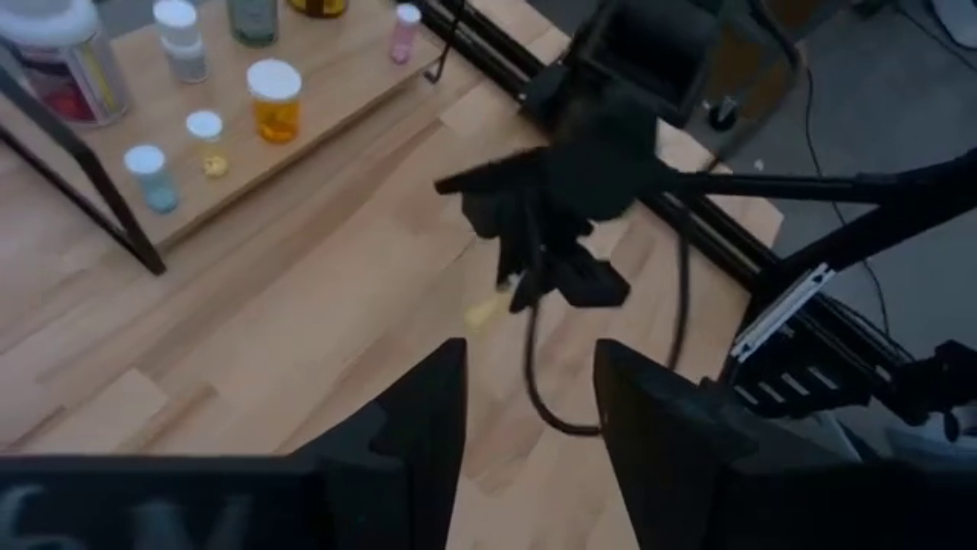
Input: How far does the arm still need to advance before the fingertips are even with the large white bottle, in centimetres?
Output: 29.2 centimeters
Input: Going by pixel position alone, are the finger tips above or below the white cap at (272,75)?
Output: Below
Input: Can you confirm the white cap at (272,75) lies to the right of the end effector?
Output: No
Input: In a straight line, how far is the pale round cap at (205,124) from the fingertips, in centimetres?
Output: 40.6 centimeters
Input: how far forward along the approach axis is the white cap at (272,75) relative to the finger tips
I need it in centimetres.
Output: 37.4 centimeters
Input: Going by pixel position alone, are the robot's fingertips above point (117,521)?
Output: Yes
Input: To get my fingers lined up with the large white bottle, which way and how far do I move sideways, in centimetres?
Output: Left by 32.5 centimeters
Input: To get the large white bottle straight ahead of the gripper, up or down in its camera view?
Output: Up
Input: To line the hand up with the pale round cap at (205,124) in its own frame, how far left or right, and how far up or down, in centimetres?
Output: Left by 24.5 centimeters, up by 3.8 centimeters
